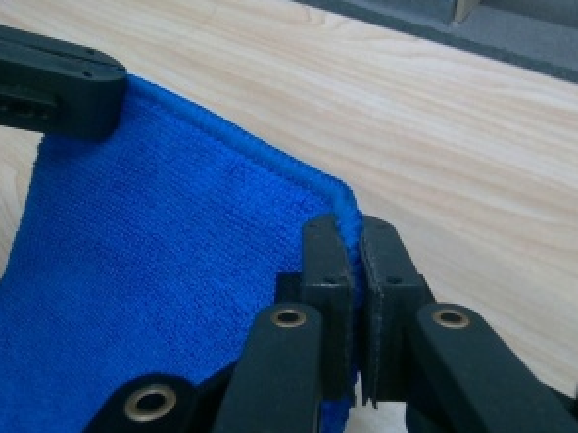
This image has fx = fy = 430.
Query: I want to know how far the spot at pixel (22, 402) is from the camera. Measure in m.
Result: 0.154 m
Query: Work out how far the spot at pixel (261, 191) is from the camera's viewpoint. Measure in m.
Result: 0.112 m
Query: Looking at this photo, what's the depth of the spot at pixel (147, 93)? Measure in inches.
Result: 5.7 in
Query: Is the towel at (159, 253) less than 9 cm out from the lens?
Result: No
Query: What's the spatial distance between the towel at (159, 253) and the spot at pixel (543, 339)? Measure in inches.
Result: 5.9 in
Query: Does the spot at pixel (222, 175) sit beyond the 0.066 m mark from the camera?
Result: Yes
